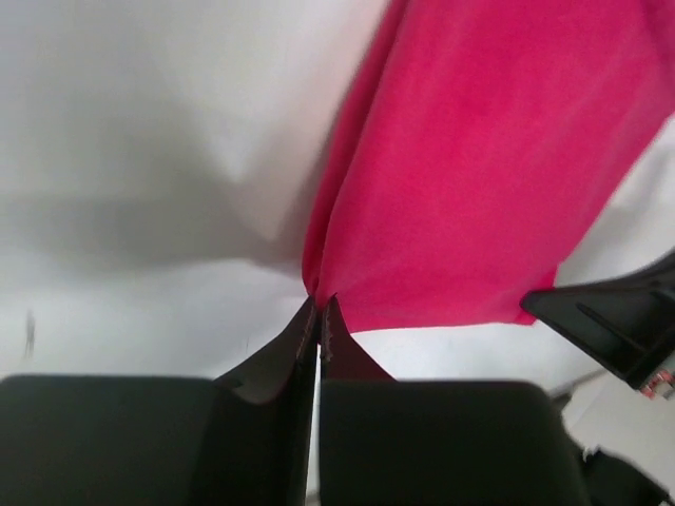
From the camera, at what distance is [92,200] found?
0.377ft

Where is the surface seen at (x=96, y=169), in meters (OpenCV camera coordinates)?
(-0.065, -0.024, 0.111)

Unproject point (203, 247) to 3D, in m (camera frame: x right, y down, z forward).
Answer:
(-0.046, -0.003, 0.143)

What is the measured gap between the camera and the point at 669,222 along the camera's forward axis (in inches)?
17.22

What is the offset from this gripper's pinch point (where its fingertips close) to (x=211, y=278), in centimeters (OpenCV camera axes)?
(-4.0, -0.9, 0.2)

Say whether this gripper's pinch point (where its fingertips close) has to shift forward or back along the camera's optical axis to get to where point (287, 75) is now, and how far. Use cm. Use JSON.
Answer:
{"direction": "back", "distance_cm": 2.3}

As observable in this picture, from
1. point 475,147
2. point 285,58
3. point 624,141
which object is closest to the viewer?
point 285,58

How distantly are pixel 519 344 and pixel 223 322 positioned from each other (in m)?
0.30

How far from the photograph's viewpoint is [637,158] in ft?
0.93

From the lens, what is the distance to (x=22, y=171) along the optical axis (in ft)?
0.34

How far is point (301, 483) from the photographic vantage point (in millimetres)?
75

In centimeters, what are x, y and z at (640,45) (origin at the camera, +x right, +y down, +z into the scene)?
(15.3, -10.6, 20.6)

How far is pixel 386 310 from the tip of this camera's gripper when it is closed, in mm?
57

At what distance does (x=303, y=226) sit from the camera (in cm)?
16.2

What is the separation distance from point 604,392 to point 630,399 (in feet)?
0.12

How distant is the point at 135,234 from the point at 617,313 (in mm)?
298

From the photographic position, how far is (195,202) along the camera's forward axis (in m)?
0.13

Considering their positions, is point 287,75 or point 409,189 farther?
point 409,189

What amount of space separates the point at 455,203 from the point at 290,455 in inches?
5.82

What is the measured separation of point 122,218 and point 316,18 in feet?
0.27

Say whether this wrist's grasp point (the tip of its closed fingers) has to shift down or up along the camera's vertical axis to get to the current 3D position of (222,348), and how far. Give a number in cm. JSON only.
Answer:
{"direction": "down", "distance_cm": 2.2}

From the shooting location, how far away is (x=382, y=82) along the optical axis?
13.7 centimetres

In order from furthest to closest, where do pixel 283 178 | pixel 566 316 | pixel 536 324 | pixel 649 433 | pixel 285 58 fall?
pixel 649 433 → pixel 536 324 → pixel 566 316 → pixel 283 178 → pixel 285 58

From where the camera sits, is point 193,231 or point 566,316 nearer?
point 193,231

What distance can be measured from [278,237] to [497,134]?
10.4 cm

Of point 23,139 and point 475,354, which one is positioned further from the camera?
point 475,354

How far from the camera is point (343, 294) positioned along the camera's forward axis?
17.1 cm
